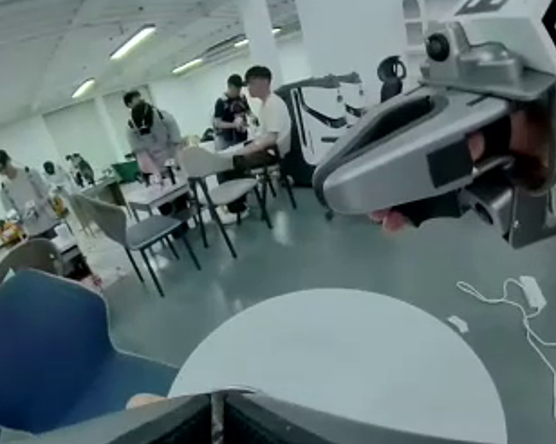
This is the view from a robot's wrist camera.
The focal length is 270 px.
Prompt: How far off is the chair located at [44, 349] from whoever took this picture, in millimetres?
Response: 529 mm.

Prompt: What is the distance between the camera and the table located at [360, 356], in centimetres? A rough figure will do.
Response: It's roughly 46 cm from the lens.

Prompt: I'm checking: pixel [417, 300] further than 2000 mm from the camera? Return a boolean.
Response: False

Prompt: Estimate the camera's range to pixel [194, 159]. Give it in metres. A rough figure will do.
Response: About 2.33 m.

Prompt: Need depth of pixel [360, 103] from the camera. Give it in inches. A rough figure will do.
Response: The camera is 147 in from pixel [360, 103].

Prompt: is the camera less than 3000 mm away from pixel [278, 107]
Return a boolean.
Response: True

